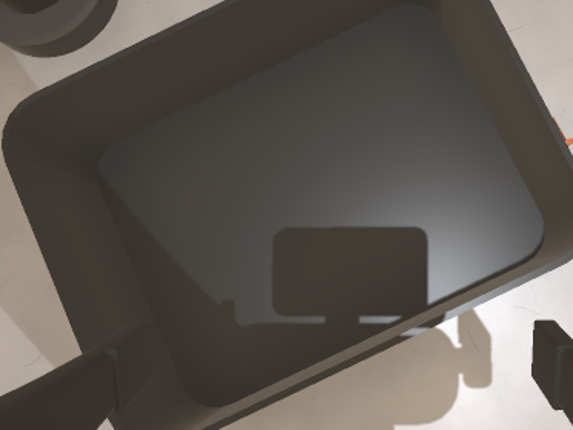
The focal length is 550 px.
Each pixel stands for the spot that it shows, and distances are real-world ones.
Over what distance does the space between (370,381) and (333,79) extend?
175mm

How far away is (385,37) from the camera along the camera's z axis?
32.0 cm

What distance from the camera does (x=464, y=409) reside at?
0.938 feet

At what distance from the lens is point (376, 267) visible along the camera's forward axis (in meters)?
0.304

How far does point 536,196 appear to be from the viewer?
28.1 centimetres

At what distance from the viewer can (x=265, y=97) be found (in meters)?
0.331

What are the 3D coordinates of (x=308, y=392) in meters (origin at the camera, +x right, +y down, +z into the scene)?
(0.015, 0.100, 0.306)

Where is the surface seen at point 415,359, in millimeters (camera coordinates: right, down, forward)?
(74, 81, 295)

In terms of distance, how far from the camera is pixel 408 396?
29.4 cm

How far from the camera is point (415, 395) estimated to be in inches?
11.53

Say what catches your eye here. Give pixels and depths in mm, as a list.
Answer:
- bin (298, 179): 320 mm

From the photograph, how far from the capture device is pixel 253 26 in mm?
286
